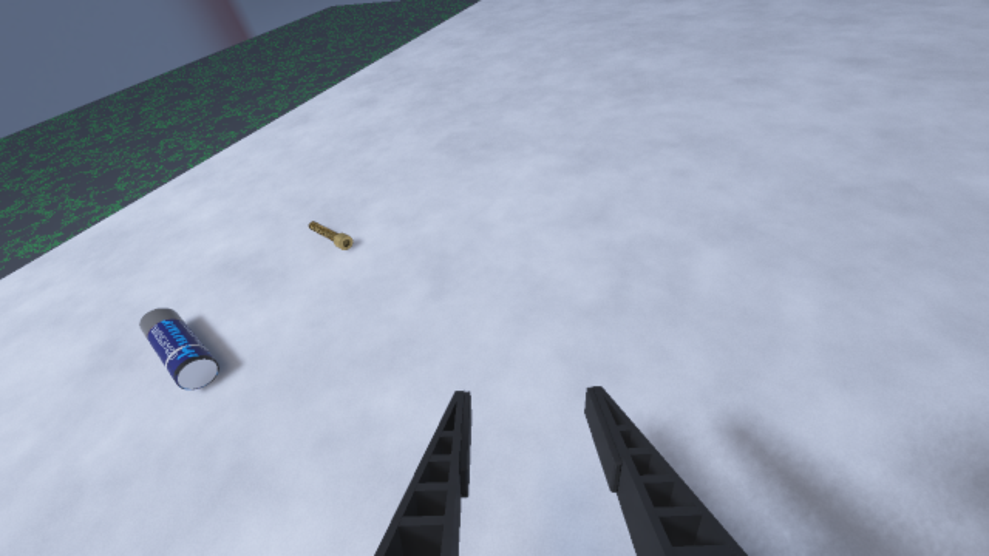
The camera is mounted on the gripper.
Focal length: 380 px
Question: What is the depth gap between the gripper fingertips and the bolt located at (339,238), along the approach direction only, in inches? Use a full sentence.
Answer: To be level with the bolt located at (339,238), the gripper must still advance 7.8 in.

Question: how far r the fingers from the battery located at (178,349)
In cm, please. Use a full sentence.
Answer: Measured from the fingertips, the battery located at (178,349) is 22.5 cm away.

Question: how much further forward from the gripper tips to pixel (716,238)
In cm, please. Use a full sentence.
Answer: To be level with pixel (716,238), the gripper must still advance 15.3 cm.

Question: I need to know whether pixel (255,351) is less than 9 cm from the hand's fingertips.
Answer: No

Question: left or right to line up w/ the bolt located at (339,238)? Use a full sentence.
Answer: Horizontally, the bolt located at (339,238) is offset from the gripper to the left.

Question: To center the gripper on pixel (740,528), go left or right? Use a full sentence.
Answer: With the gripper as reference, pixel (740,528) sits to the right.

